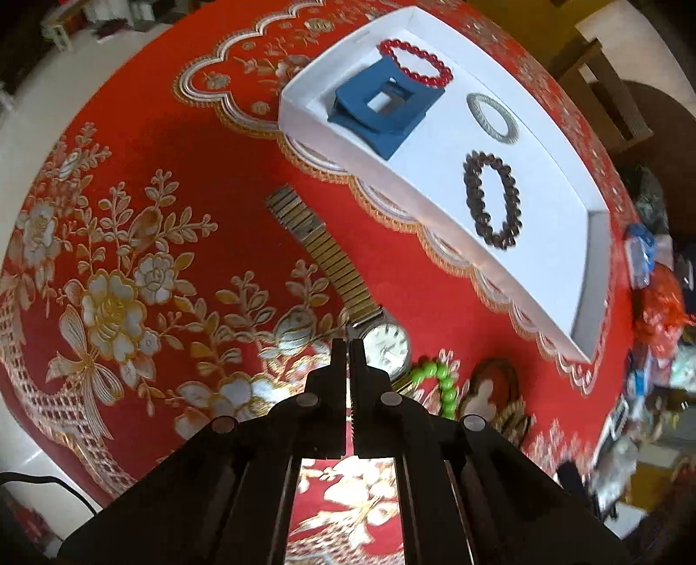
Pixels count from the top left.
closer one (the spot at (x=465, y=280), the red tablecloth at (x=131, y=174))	the red tablecloth at (x=131, y=174)
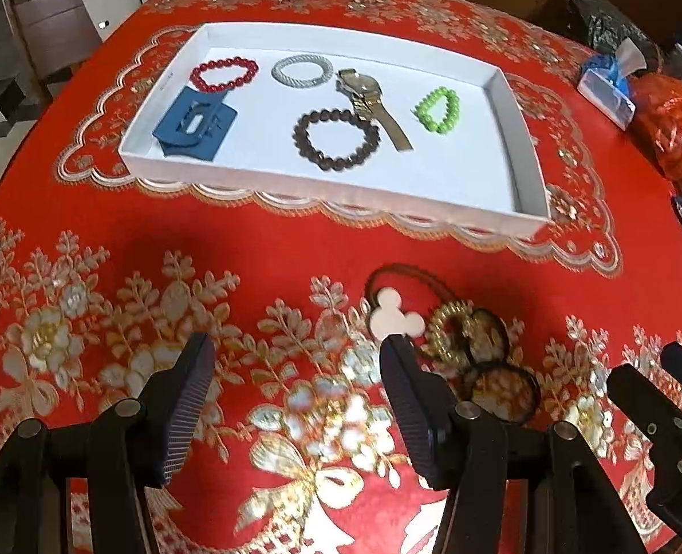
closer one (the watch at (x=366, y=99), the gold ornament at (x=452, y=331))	the gold ornament
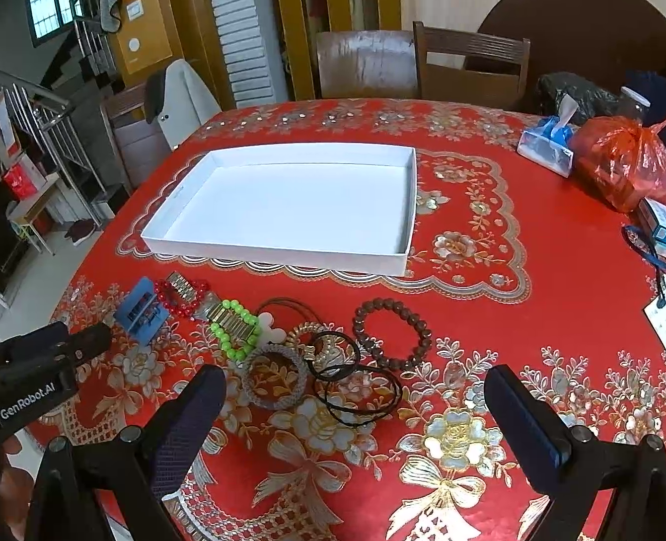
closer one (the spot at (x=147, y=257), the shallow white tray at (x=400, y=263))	the shallow white tray at (x=400, y=263)
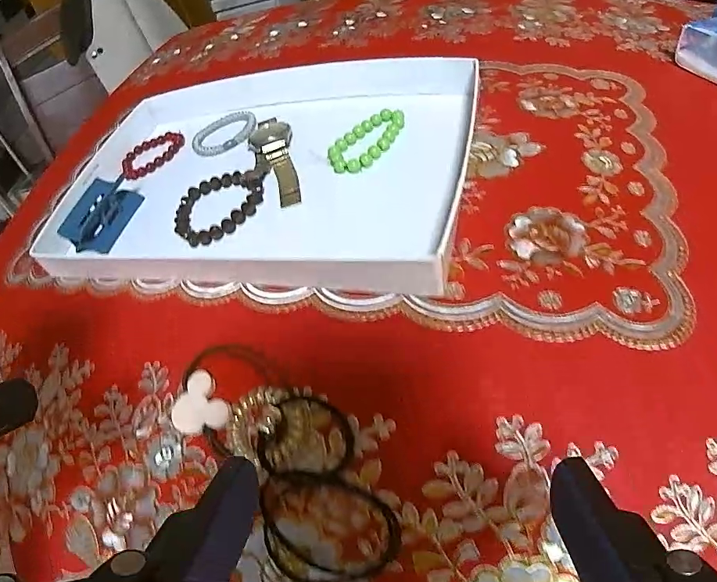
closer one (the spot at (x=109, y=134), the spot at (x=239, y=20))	the spot at (x=109, y=134)
